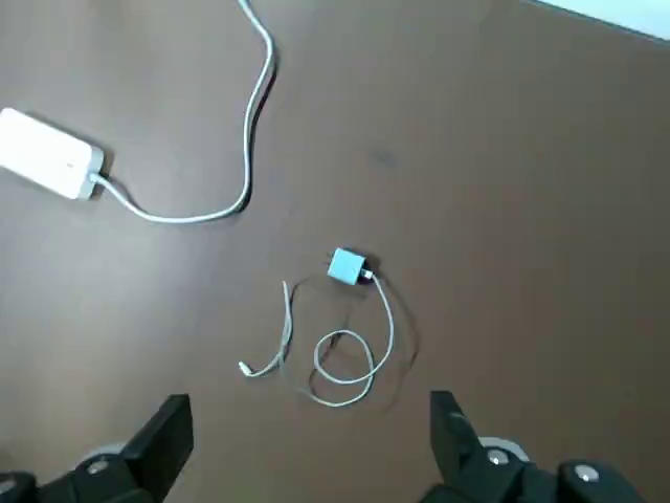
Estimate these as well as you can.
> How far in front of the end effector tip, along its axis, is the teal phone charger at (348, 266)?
0.414 m
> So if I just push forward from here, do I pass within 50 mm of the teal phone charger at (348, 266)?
yes
